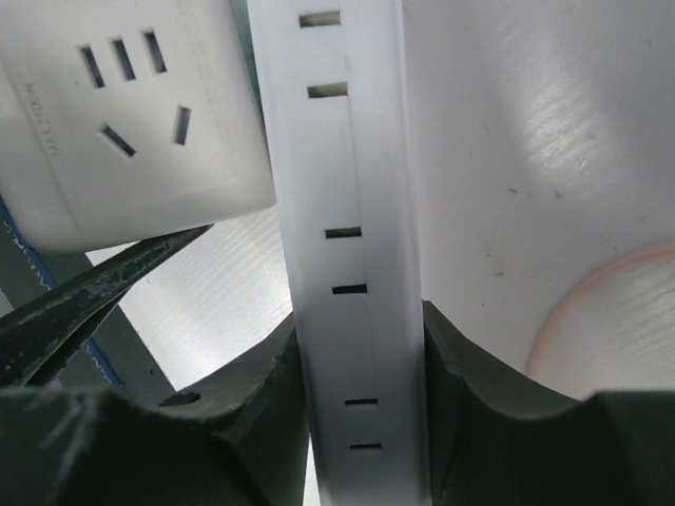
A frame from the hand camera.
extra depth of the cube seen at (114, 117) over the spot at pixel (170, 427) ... 3.8 cm
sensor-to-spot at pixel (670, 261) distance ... 15.4 cm
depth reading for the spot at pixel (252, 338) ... 26.8 cm
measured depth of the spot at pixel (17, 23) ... 8.6 cm
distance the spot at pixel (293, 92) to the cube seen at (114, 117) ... 3.2 cm
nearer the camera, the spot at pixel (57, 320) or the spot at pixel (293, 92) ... The spot at pixel (293, 92)
